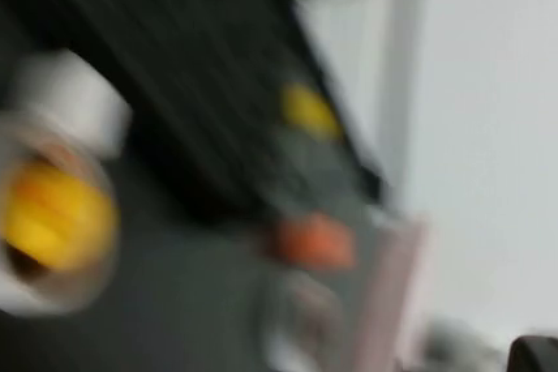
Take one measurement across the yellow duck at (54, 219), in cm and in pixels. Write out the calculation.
Physical span ≈ 5.0 cm
Endpoints: (30, 257), (82, 179)
Span in pixels = √((82 - 30)² + (257 - 179)²) = 94 px
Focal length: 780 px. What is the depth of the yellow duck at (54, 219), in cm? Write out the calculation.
Depth = focal length × physical span / span in pixels = 780 × 5.0 / 94 = 41.5 cm
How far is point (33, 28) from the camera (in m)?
0.44
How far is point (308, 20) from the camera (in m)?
0.81
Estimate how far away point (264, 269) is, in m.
0.70
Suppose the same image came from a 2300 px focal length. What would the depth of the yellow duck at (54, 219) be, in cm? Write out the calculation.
Depth = focal length × physical span / span in pixels = 2300 × 5.0 / 94 = 122.3 cm
